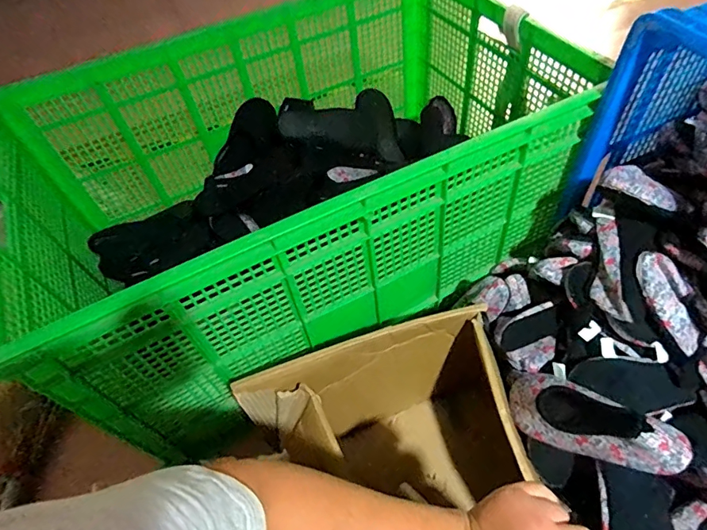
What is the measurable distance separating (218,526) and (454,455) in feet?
2.27

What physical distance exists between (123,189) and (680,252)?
120.0 cm

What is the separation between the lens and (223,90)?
42.46 inches

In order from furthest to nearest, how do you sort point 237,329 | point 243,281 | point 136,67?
1. point 136,67
2. point 237,329
3. point 243,281

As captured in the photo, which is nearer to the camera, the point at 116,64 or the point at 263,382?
the point at 263,382

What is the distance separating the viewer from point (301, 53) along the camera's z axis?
3.618 ft

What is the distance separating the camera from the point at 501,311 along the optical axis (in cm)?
85.2

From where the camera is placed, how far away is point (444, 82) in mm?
1272

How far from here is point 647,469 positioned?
0.57 metres

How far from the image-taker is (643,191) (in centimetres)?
67.0

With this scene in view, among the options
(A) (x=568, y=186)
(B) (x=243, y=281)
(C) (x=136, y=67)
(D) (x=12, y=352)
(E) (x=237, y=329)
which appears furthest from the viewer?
(C) (x=136, y=67)

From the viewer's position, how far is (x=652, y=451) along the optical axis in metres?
0.55

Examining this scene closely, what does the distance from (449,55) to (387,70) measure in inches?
6.77

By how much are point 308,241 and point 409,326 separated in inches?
9.40

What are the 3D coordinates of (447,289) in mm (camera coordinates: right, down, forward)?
(199, 52, 959)

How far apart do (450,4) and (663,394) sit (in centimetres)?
99.7

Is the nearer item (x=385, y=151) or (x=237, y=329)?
(x=237, y=329)

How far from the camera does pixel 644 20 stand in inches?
23.85

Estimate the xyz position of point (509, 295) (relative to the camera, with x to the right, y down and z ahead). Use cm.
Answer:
(28.8, 5.6, 83.9)

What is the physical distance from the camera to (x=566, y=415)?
64.9 centimetres

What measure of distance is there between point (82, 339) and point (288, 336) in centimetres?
31.5

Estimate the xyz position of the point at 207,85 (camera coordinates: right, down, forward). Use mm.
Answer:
(-331, -409, 1052)

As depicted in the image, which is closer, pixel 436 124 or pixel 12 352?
pixel 12 352
